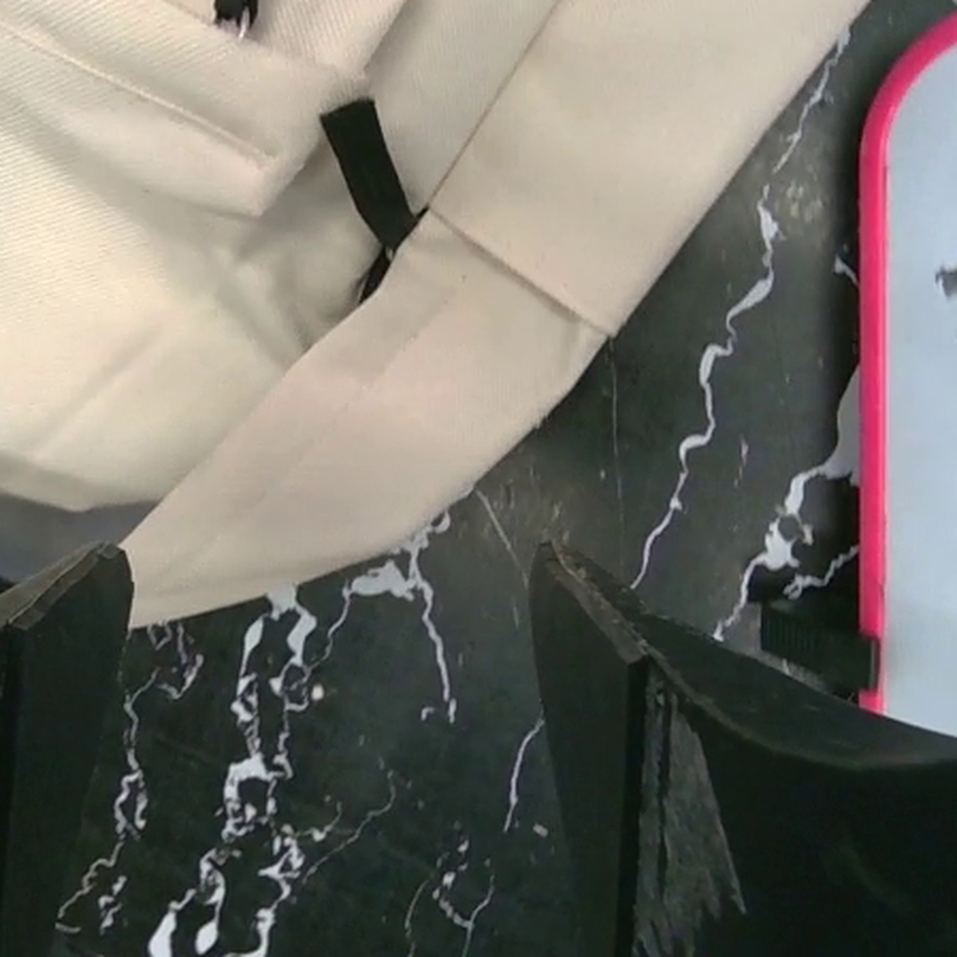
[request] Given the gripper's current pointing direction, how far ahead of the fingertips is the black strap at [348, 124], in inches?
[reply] About 3.0 inches along the axis.
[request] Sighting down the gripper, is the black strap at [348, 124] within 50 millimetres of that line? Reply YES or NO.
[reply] YES
